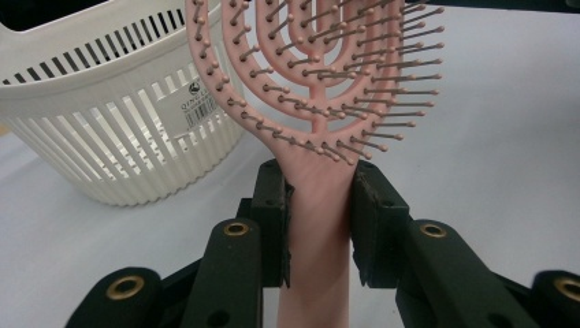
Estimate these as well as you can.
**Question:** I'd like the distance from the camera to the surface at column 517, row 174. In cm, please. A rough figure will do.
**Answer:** 19 centimeters

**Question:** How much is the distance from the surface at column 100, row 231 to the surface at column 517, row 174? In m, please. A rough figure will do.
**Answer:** 0.28 meters

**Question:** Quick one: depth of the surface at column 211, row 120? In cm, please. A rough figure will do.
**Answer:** 20 centimeters

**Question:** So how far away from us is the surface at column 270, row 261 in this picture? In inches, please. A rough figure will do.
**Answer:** 3 inches

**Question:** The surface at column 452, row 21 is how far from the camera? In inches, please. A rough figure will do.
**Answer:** 15 inches

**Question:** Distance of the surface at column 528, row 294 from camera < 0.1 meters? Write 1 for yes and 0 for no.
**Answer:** 1

